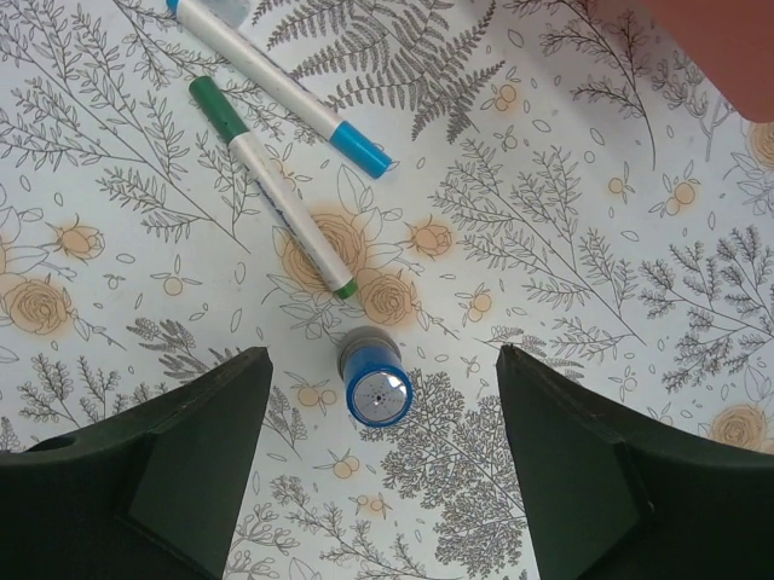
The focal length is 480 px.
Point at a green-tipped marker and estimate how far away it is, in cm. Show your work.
Location: (243, 144)
Endpoints: (196, 78), (352, 295)
Span in the image = √((352 - 196)² + (295 - 78)²) = 267 px
Physical span ≈ 12.3 cm
Distance = focal length · physical span / span in the image = 480 · 12.3 / 267 = 22.1 cm
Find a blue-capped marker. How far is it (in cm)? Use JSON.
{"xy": [213, 27], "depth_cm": 21.0}
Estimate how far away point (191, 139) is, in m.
0.226
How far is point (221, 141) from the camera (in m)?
0.228
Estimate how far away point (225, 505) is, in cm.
11.0
